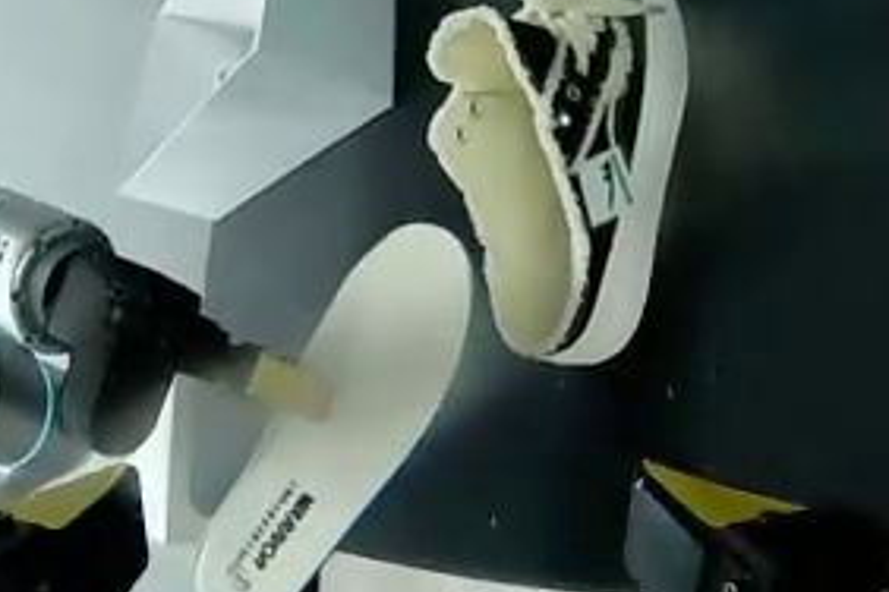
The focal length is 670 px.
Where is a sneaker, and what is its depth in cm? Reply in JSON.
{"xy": [559, 124], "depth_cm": 30.6}
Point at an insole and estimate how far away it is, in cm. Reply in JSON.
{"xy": [383, 347], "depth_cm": 32.6}
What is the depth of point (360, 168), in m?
0.611
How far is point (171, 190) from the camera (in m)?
0.762
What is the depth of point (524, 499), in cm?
37.9
